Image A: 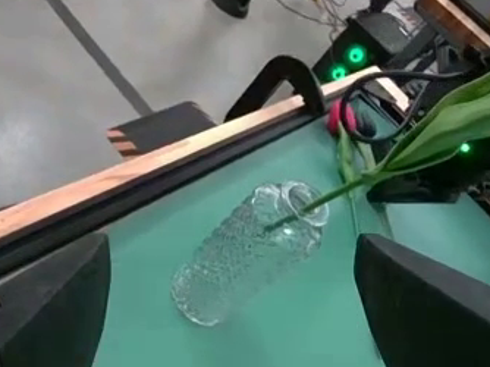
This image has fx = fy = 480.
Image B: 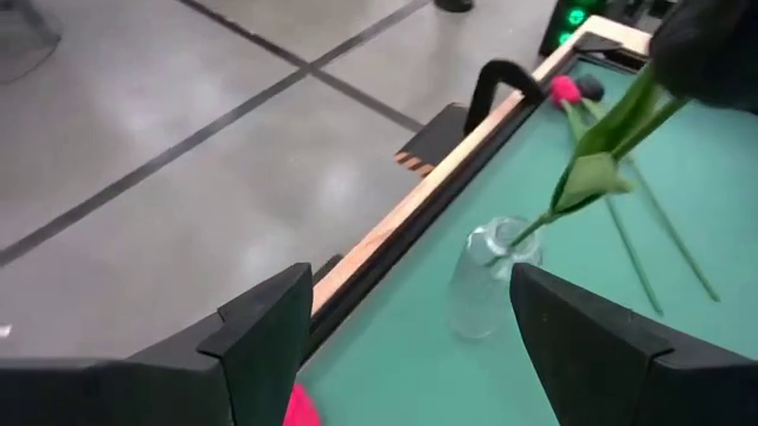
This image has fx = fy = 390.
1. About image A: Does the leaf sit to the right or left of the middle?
right
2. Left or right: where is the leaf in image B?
right
